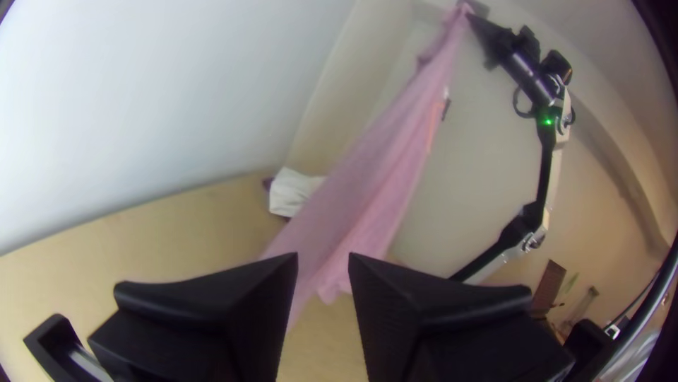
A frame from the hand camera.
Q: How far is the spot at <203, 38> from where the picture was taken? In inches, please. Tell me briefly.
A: From the lens, the spot at <203, 38> is about 18.4 inches away.
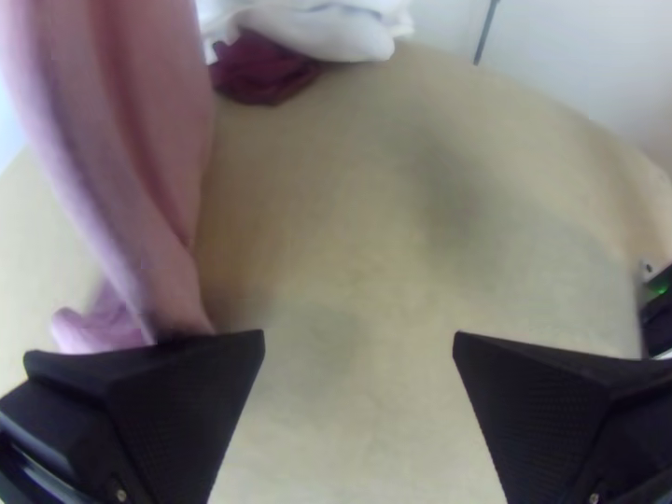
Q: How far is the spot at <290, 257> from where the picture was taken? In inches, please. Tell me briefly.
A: From the lens, the spot at <290, 257> is about 6.5 inches away.
